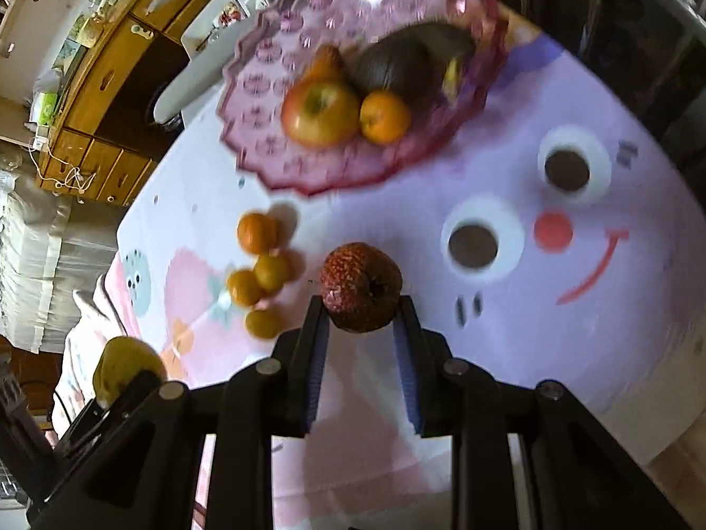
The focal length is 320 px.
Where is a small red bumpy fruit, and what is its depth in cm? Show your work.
Position in the image: (360, 292)
Edge pixels: (355, 242), (368, 332)
Size in pixels = sqrt((368 - 355)^2 + (332 - 242)^2) = 91 px
Actual size ≈ 3.3 cm
Depth = focal length * actual size / size in pixels = 320 * 3.3 / 91 = 11.6 cm
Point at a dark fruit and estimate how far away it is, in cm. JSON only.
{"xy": [401, 59], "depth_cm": 24.0}
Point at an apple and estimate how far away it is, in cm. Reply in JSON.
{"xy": [318, 112], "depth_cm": 23.9}
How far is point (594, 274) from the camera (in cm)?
20.3
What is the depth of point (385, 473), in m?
0.24
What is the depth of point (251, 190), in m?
0.35
